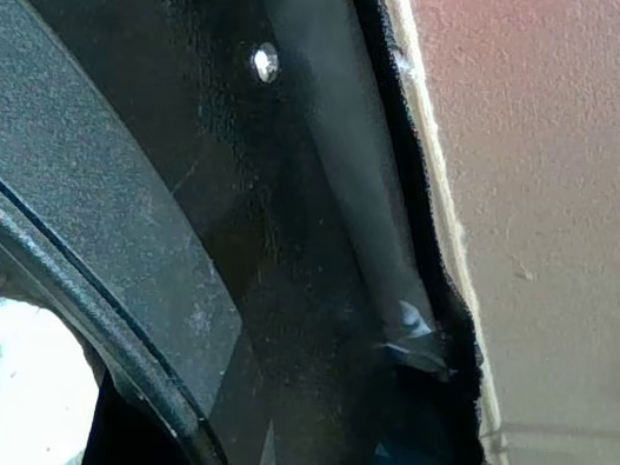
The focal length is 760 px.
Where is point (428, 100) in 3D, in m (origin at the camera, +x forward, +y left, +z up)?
(0.470, -0.074, 0.082)

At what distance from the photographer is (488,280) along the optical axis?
569mm

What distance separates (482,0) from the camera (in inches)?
16.24

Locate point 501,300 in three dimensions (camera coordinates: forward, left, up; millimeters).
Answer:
(577, -149, -53)

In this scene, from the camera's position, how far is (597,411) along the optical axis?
622mm

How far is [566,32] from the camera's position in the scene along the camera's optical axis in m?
0.40

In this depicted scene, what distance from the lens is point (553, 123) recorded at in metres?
0.45

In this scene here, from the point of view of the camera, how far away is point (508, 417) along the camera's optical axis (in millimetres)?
691

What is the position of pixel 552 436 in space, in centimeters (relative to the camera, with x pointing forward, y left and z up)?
(68.0, -22.3, -18.7)

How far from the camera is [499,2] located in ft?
1.34

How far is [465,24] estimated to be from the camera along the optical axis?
16.81 inches

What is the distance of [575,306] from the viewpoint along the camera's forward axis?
0.55m
